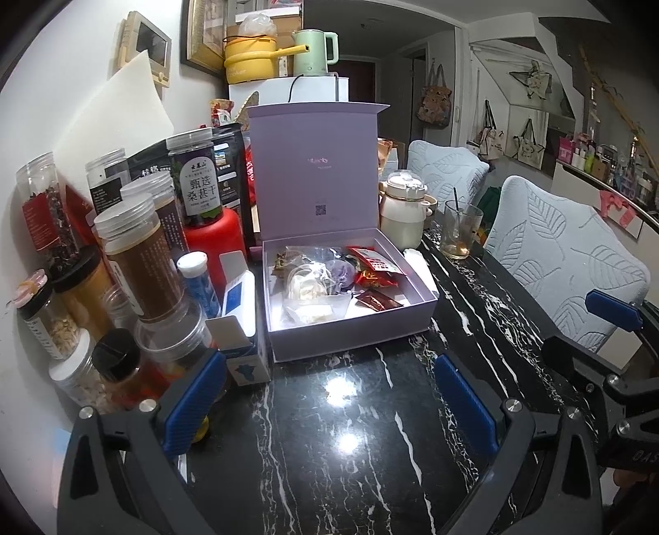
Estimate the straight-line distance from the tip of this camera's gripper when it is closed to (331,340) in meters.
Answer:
0.176

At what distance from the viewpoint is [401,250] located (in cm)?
50.1

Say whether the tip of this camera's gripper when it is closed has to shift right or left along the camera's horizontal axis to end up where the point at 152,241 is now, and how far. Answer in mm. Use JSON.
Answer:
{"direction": "left", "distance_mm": 142}

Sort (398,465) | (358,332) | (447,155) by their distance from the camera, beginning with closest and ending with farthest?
(398,465)
(358,332)
(447,155)

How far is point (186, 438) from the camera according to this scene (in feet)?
0.210

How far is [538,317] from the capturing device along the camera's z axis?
347mm

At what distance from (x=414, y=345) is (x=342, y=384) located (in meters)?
0.116

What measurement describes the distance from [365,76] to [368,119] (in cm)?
379.0

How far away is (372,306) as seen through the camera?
379mm

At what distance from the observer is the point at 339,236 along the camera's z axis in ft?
1.556

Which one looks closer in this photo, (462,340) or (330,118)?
(462,340)

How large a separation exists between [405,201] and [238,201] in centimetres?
30.4

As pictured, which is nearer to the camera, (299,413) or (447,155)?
(299,413)

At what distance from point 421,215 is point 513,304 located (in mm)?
251

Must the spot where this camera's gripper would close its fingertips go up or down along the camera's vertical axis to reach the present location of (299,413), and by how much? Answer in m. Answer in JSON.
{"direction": "down", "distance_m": 0.114}

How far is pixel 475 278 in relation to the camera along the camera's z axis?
0.446 m

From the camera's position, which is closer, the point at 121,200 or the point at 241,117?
the point at 121,200

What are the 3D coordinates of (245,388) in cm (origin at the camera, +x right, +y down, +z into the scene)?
(-9.9, 13.2, 27.2)

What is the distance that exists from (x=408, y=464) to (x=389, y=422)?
0.055 metres

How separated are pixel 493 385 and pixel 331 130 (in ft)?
1.510

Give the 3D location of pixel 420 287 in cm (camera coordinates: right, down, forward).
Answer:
(13.5, 1.3, 35.2)

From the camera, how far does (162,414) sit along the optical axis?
59mm

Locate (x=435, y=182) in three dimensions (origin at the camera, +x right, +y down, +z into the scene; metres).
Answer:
(0.384, -0.344, 0.801)

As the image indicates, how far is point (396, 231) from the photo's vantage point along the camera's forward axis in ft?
1.582

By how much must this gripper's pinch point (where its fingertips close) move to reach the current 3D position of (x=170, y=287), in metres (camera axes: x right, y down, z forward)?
(-0.141, -0.027, 0.065)

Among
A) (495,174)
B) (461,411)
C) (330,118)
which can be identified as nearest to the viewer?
(461,411)

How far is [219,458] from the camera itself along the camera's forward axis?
0.646ft
